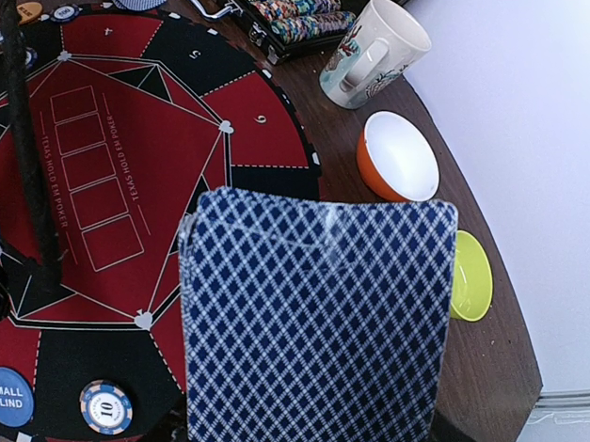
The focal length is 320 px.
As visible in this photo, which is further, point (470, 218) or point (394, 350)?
point (470, 218)

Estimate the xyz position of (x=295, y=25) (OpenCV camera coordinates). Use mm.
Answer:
(1, -255, 365)

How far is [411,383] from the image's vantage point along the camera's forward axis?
0.061m

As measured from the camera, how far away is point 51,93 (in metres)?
0.237

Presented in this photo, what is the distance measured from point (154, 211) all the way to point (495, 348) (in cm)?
50.9

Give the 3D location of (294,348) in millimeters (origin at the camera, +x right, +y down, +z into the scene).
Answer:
(0, 27, 64)

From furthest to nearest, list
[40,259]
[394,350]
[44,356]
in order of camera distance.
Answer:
[40,259], [44,356], [394,350]

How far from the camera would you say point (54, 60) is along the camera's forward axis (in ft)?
0.806

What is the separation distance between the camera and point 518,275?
0.473 meters

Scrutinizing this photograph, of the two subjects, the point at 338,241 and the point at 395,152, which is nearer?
the point at 338,241

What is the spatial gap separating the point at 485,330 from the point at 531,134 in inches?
12.36

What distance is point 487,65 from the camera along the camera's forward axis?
1.339ft

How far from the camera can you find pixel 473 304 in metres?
0.359

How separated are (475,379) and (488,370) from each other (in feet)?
0.135

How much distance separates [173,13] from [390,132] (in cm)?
32.3

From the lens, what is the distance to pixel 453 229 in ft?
0.200

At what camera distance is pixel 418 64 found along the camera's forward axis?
504mm
